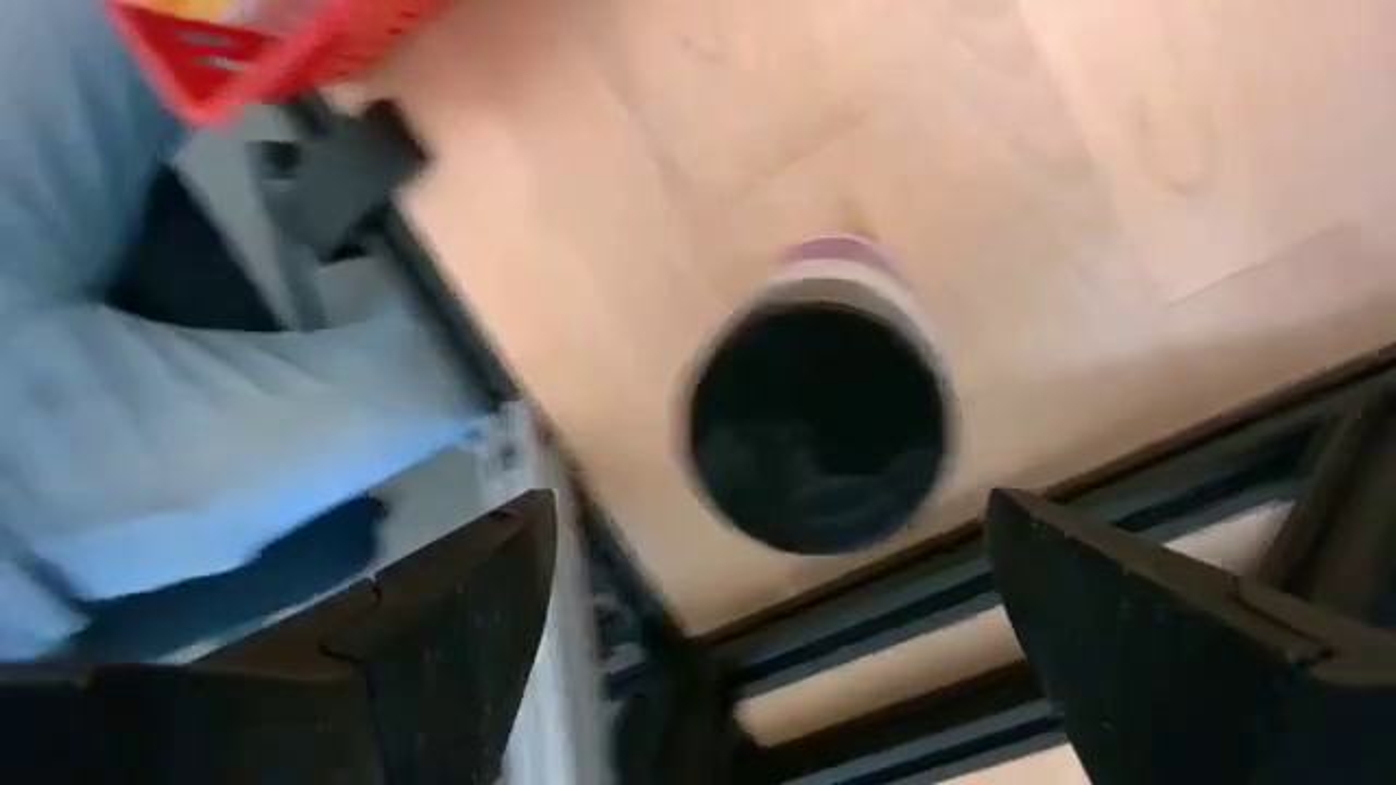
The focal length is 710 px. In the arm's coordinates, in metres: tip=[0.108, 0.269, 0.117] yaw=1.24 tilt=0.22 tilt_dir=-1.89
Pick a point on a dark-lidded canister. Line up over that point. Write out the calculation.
Dark-lidded canister: pixel (819, 426)
Where the gripper would land: (781, 473)
Gap right in the image: about 0.006 m
Gap up in the image: about 0.008 m
Image right, in the arm's axes = (cos(yaw), sin(yaw)) = (cos(1.24), sin(1.24)) = (0.325, 0.946)
Image up, in the arm's axes = (-sin(yaw), cos(yaw)) = (-0.946, 0.325)
Move = gap right * image right + gap up * image up = 0.006 * (0.325, 0.946) + 0.008 * (-0.946, 0.325) = (-0.006, 0.008) m
Goal = tip + move = (0.108, 0.269) + (-0.006, 0.008) = (0.102, 0.277) m
Length of the move = sqrt((-0.006)^2 + 0.008^2) = 0.010 m
Lined up to begin with (within 0.02 m)? 0.010 < 0.02, so yes
